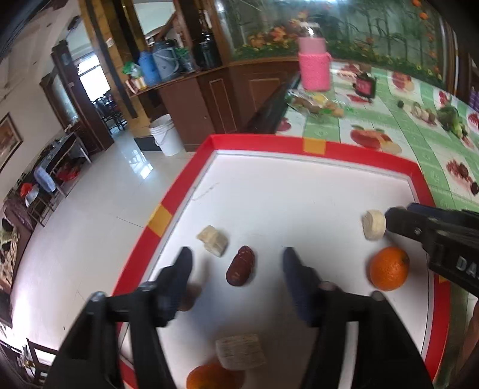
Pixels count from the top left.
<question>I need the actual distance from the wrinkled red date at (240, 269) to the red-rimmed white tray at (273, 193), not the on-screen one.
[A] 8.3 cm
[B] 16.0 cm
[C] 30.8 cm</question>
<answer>[A] 8.3 cm</answer>
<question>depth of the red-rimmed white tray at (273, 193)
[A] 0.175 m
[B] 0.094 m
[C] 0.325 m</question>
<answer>[A] 0.175 m</answer>
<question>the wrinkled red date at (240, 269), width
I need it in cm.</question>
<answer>1.6 cm.</answer>
